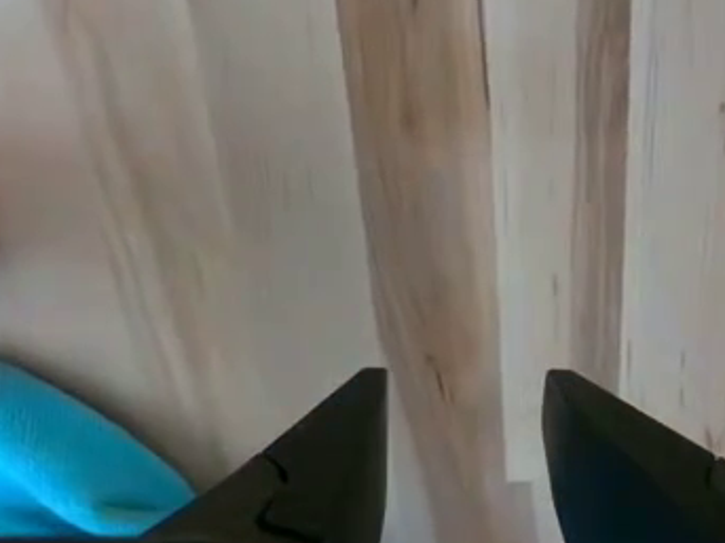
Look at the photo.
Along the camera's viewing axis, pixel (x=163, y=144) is 23 cm out.
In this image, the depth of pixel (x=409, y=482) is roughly 27 cm.
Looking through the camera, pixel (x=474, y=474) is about 27 cm away.
